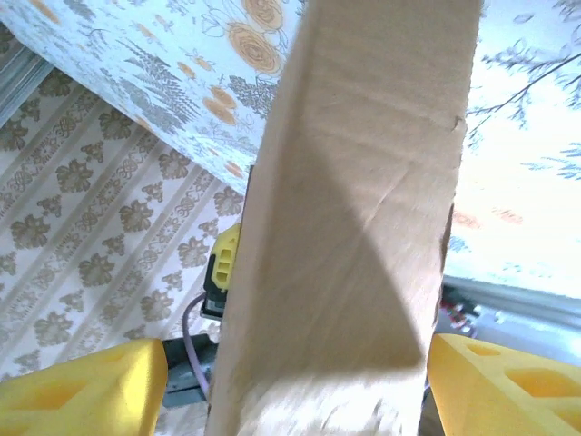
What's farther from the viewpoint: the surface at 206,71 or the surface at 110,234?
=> the surface at 110,234
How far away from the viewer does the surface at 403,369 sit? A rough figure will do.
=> ~0.09 m
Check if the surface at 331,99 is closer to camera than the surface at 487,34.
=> yes
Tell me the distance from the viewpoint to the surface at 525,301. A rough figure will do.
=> ~0.35 m
